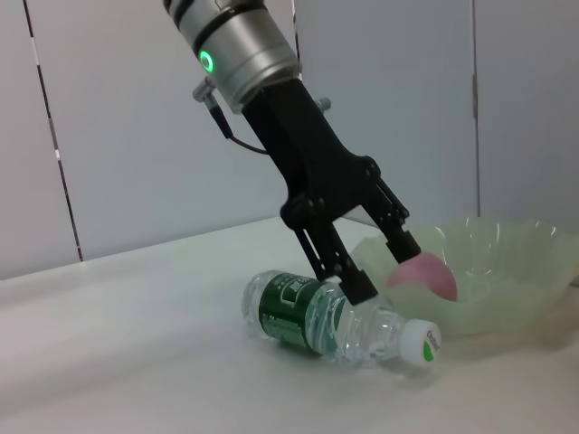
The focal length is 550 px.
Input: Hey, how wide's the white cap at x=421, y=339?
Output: 3.1cm
